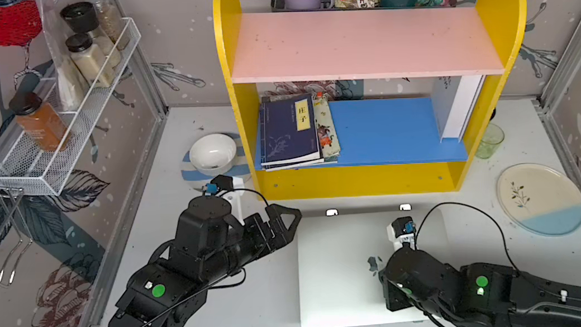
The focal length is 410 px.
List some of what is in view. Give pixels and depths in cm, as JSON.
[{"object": "orange spice jar", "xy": [37, 117], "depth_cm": 66.0}, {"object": "white grey book", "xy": [465, 102], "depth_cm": 86.1}, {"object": "illustrated thin book", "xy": [329, 142], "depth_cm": 94.1}, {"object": "green drinking glass", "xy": [492, 137], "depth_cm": 110.5}, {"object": "yellow shelf unit", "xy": [355, 86], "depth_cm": 124.8}, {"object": "dark blue book", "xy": [288, 137], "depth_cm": 92.9}]
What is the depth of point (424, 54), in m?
0.758
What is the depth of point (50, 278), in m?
0.811
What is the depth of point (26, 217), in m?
0.760
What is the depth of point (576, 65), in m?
1.132
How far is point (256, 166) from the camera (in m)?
0.913
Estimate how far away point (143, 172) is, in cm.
114.6
